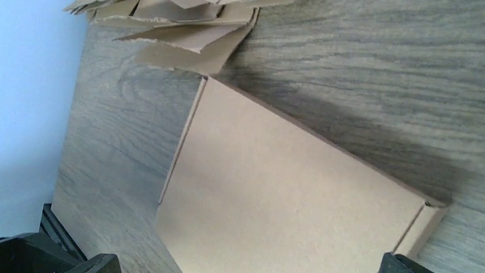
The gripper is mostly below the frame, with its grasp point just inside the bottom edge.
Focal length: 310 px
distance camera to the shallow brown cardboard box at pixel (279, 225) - 20.1 cm
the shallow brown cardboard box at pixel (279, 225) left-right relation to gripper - Right
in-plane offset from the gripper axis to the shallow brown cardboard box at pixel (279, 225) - Right 2.0 cm, down 5.2 cm
